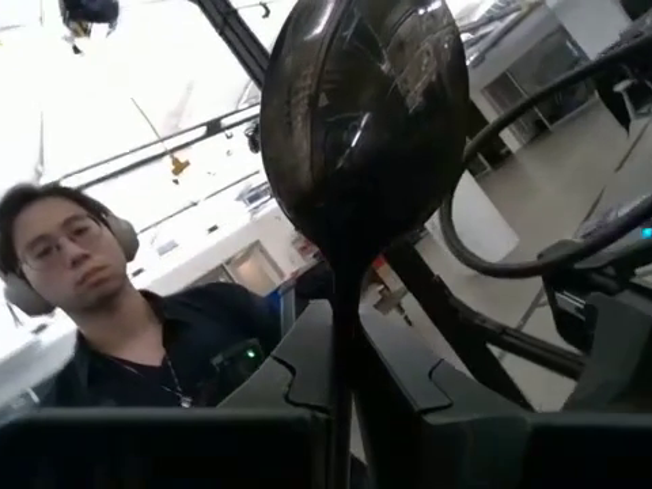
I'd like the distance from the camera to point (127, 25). ~2674 mm.
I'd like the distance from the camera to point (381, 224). ~95 mm.
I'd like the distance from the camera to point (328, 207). ~94 mm.
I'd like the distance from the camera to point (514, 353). ~572 mm.
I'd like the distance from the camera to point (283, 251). ~4559 mm.
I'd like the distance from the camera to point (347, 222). ~94 mm.
